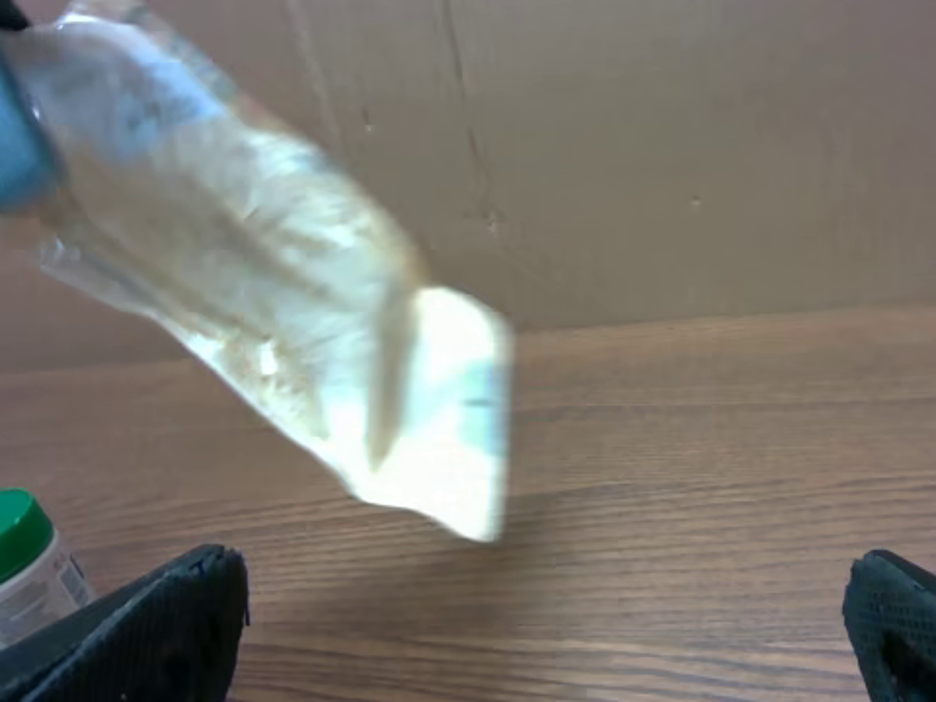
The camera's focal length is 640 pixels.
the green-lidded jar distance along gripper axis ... 6.6 inches
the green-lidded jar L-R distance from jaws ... left 10.9 inches
